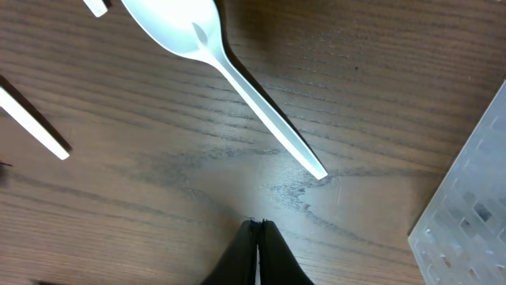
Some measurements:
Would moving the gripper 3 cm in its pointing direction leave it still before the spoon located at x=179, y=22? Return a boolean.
True
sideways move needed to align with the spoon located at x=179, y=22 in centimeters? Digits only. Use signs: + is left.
+3.7
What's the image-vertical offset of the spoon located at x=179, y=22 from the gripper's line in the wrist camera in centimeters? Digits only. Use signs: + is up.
+7.0
